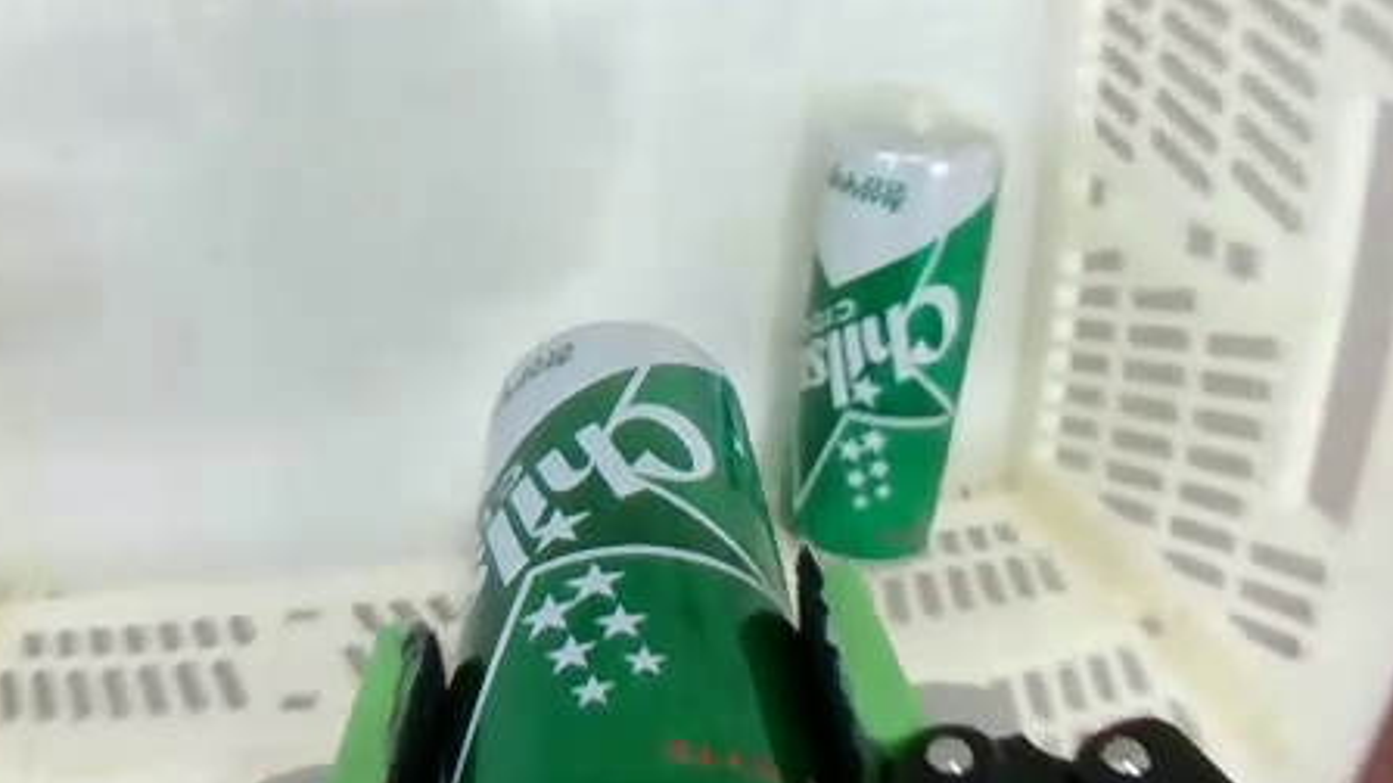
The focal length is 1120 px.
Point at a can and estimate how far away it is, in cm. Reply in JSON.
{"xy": [906, 206], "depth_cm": 30.1}
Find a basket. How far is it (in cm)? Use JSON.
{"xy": [147, 20], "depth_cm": 28.7}
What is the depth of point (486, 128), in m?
0.317
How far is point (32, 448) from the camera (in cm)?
32.8
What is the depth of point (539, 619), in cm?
12.9
